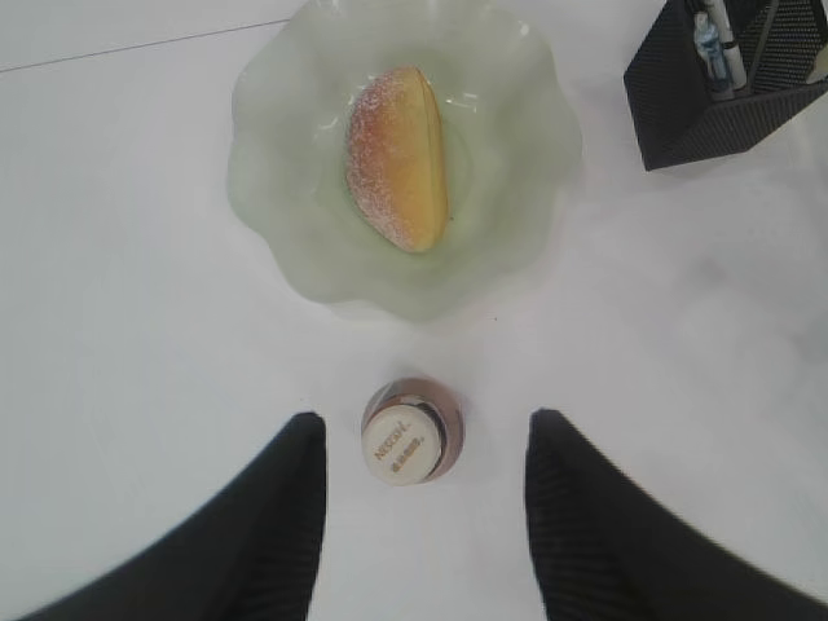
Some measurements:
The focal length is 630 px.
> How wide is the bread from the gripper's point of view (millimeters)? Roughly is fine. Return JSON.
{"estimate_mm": 59}
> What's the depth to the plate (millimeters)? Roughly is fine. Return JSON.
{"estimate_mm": 428}
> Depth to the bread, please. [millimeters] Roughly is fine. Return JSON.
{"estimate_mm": 382}
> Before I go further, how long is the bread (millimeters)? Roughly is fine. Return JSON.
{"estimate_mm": 112}
